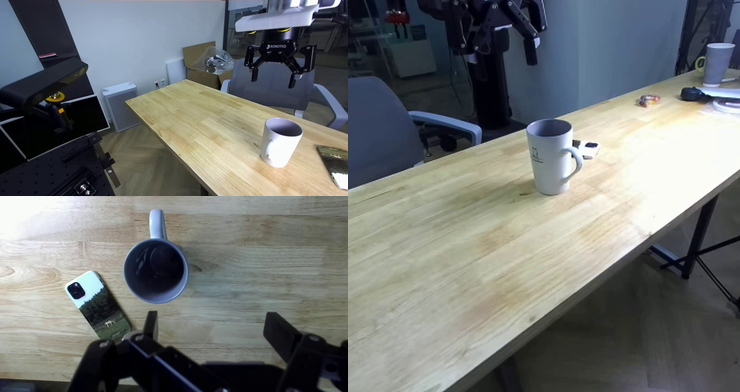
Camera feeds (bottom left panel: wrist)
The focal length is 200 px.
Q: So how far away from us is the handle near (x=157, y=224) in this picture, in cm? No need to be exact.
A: 26 centimetres.
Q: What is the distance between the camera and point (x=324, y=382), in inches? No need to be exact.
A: 17 inches.
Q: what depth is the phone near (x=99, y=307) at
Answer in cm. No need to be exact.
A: 40 centimetres.
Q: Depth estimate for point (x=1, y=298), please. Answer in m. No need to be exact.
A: 0.42 metres.
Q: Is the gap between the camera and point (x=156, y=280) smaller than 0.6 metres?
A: Yes.
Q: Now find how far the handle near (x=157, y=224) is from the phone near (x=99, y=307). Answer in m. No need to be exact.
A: 0.23 metres.
